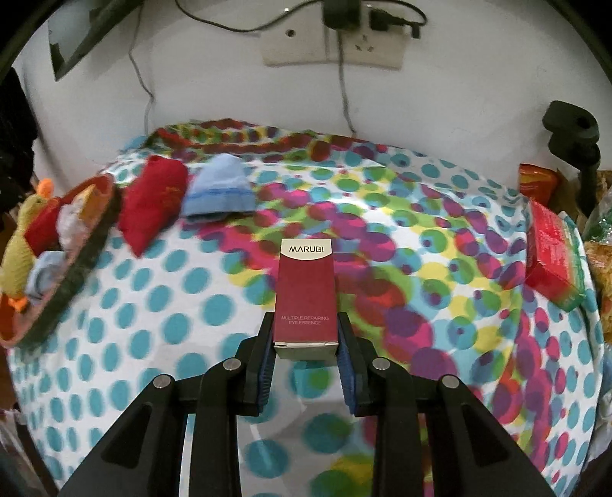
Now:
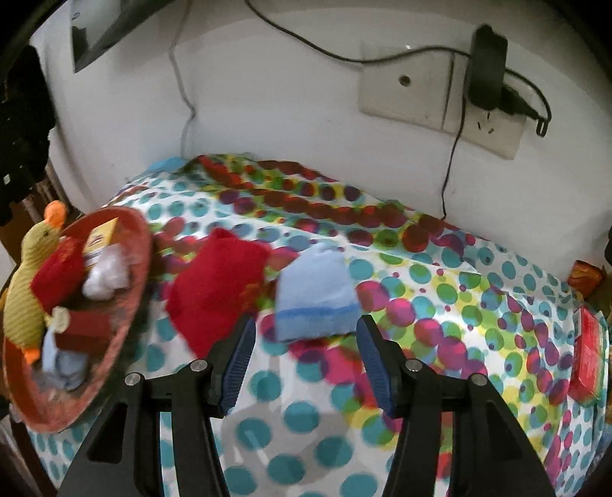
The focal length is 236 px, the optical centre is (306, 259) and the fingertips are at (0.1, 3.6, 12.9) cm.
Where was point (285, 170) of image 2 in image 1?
[221, 126]
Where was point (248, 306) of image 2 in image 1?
[170, 205]
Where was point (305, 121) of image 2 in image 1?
[229, 84]
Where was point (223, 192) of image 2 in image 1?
[174, 152]
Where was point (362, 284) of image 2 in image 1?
[265, 186]
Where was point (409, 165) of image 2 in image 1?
[311, 97]
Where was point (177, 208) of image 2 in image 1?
[139, 169]
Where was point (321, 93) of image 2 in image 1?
[236, 60]
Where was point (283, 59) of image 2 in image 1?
[207, 42]
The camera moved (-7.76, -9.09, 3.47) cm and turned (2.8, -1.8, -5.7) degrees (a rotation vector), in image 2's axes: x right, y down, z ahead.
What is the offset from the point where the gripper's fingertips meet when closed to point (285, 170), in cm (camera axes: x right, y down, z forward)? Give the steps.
In image 1: (221, 126)
Lens distortion: too large to triangulate
Depth ≈ 29.6 cm
Right of the camera ≈ -2.7 cm
Down from the camera ≈ -11.7 cm
From the fingertips = (right, down, depth) - fingertips = (-2.7, -11.7, 29.6) - (0.1, 3.6, 12.9) = (-2.8, -15.3, 16.7) cm
Would the fingertips close on that exact spot? no
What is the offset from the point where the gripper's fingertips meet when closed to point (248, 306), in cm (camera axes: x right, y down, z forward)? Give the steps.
In image 1: (170, 205)
Lens distortion: too large to triangulate
Depth ≈ 16.9 cm
Right of the camera ≈ -4.3 cm
Down from the camera ≈ 3.6 cm
From the fingertips = (right, down, depth) - fingertips = (-4.3, 3.6, 16.9) - (0.1, 3.6, 12.9) = (-4.4, 0.0, 4.0) cm
Would the fingertips close on that exact spot? no
